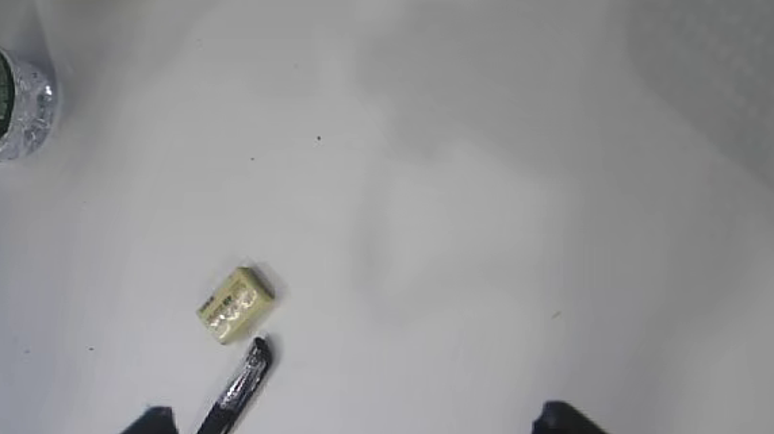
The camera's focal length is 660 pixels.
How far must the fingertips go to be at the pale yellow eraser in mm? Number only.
198

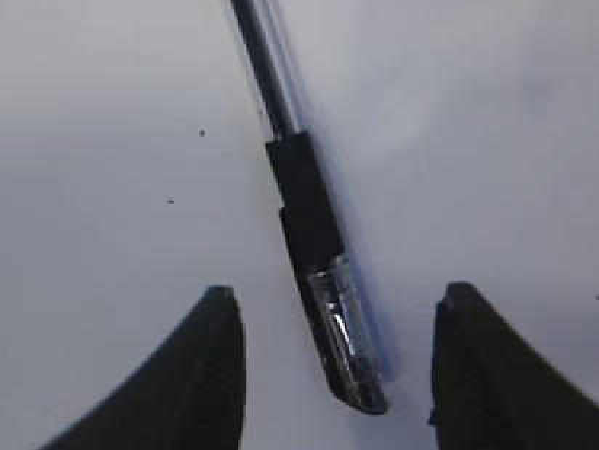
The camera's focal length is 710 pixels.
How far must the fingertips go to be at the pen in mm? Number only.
41

